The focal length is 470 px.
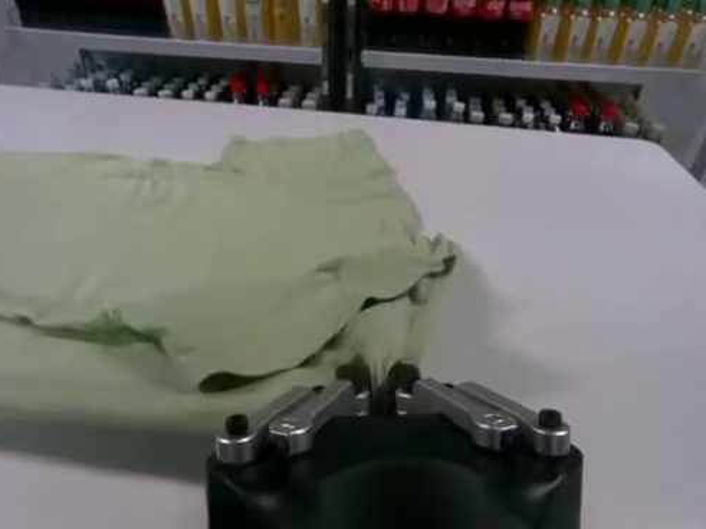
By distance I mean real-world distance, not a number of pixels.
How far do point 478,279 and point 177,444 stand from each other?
238 mm

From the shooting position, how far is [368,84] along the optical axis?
142.5 cm

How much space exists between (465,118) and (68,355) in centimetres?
128.3

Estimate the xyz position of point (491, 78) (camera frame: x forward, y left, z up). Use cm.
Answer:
(147.2, -43.7, 58.7)

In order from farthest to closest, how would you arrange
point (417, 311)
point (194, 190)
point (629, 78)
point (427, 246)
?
point (629, 78) → point (194, 190) → point (427, 246) → point (417, 311)

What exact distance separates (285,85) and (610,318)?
1357 mm

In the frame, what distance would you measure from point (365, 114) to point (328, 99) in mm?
154

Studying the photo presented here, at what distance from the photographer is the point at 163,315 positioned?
0.305 metres

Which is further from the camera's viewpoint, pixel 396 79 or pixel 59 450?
pixel 396 79

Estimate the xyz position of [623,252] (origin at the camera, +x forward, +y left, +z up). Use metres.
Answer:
(0.401, -0.235, 0.011)

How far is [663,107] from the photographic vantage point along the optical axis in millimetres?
1358

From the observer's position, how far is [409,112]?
4.522 feet

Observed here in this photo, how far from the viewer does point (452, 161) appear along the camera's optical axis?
1.754 feet

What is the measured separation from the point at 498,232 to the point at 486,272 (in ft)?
0.210

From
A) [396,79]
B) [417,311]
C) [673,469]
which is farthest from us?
[396,79]

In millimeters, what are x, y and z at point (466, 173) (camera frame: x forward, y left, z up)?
(512, -125, 100)

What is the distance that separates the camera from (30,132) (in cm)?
55.4

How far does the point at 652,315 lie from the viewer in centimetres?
33.7

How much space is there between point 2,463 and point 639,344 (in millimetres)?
384

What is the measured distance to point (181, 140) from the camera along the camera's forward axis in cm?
55.3

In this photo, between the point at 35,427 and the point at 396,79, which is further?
the point at 396,79

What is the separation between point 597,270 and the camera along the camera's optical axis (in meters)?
0.379

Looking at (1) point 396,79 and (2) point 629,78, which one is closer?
(2) point 629,78
